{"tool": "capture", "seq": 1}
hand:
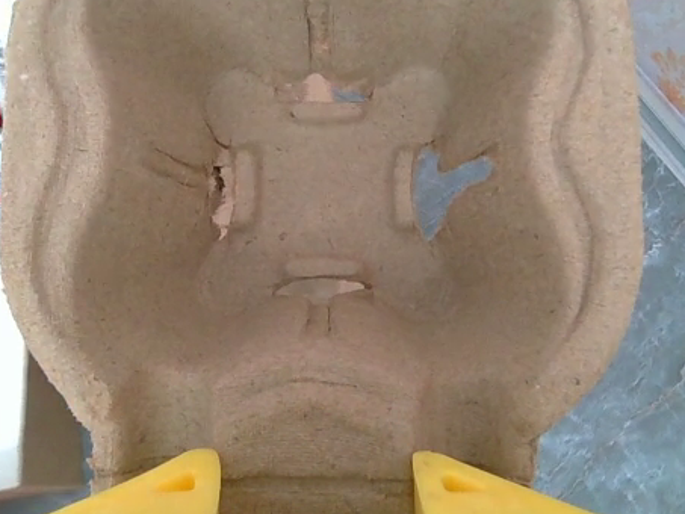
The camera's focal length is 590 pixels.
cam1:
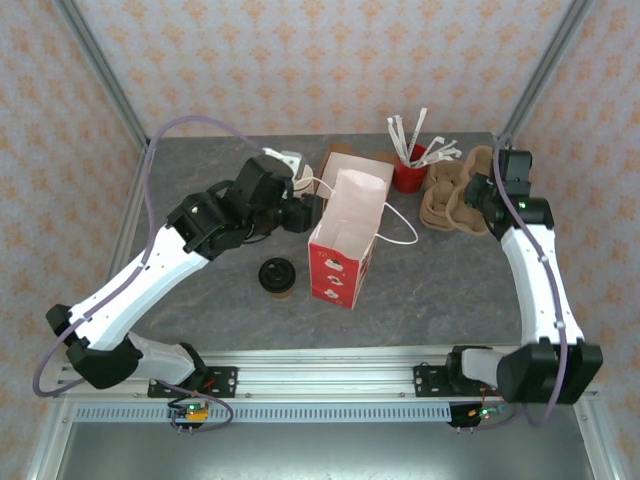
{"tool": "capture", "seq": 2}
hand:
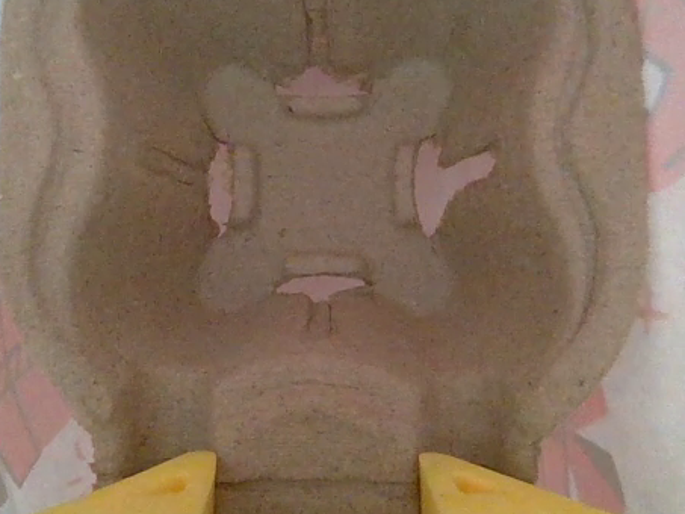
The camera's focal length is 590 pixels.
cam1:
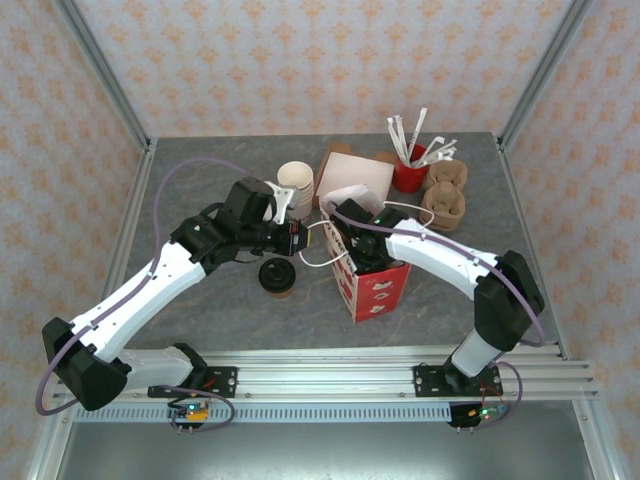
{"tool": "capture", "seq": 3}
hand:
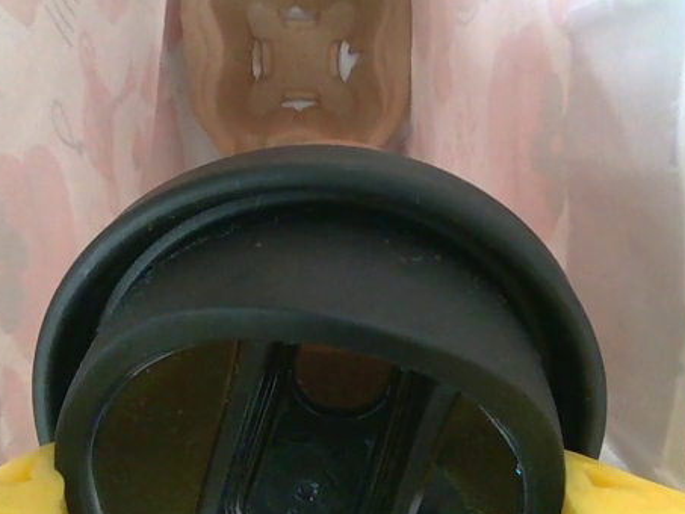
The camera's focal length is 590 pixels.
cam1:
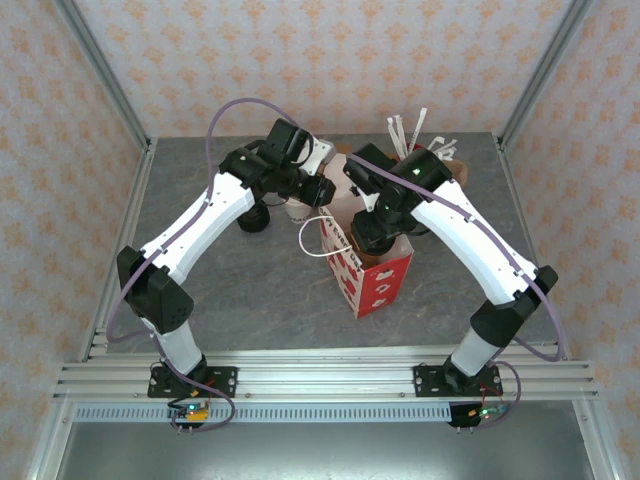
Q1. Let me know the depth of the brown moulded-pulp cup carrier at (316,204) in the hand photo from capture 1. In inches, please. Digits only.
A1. 5.2

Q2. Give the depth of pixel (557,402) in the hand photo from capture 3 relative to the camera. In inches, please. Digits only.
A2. 3.5

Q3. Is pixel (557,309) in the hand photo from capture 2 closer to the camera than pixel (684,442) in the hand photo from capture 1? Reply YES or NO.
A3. YES.

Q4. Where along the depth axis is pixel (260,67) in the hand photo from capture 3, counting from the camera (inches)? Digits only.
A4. 12.2

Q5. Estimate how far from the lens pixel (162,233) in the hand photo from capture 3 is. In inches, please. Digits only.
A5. 3.1

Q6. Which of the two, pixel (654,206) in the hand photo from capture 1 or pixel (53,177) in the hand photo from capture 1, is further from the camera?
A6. pixel (654,206) in the hand photo from capture 1

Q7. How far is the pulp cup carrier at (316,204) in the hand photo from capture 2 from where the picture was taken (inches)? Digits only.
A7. 5.2

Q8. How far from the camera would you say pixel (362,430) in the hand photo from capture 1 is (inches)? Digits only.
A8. 3.6

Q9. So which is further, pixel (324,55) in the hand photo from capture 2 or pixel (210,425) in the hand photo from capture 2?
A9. pixel (324,55) in the hand photo from capture 2

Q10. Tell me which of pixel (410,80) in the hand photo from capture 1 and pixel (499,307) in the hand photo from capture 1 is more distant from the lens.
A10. pixel (410,80) in the hand photo from capture 1

